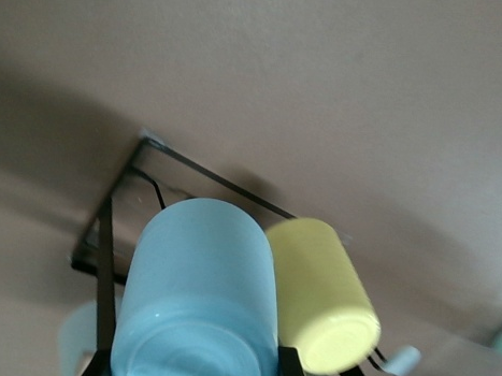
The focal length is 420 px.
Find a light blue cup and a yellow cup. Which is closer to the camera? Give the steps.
Light blue cup: at (195, 356), depth ≈ 13.2 cm
Yellow cup: at (329, 322), depth ≈ 24.1 cm
Comparison: 13.2 < 24.1
Closer: light blue cup
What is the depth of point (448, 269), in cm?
50.0
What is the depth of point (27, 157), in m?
0.309
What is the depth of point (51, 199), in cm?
33.1
